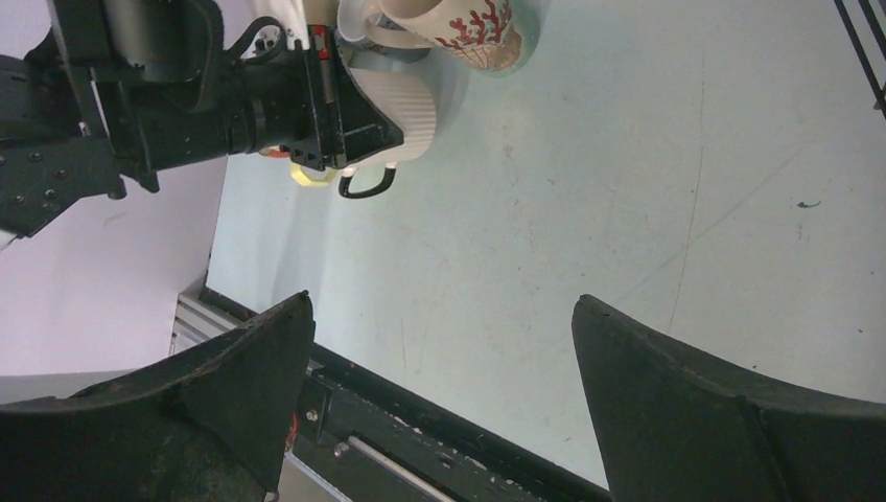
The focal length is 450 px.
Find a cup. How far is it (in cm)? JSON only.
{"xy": [471, 26], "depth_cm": 35.2}
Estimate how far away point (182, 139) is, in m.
0.264
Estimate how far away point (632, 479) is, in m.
0.102
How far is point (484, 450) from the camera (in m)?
0.434
